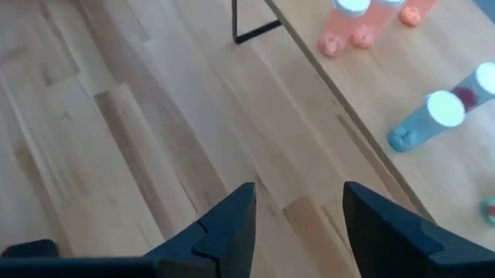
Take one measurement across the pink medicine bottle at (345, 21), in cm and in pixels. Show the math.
Physical size: about 2.3 cm
Opposite edges: (328, 15), (356, 25)
Size in pixels = sqrt((356 - 328)^2 + (25 - 15)^2) = 30 px
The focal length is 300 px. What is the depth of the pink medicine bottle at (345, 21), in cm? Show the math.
Distance = focal length * physical size / size in pixels = 300 * 2.3 / 30 = 23.0 cm
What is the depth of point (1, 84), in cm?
37.5
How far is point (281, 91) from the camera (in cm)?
42.4
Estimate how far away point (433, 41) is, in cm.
29.8
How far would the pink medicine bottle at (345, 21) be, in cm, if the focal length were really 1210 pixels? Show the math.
Distance = focal length * physical size / size in pixels = 1210 * 2.3 / 30 = 92.8 cm
